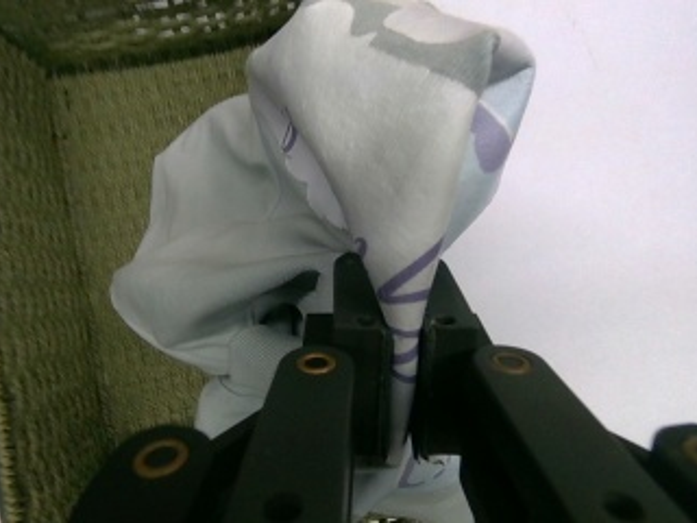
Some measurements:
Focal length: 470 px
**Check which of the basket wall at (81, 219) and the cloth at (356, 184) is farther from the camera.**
basket wall

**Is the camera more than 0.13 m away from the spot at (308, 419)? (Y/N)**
N.

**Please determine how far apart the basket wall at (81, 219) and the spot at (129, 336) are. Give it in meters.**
0.099

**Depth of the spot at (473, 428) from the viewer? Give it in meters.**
0.073

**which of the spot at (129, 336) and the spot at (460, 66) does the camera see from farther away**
spot at (129, 336)

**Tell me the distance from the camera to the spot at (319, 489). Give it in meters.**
0.049

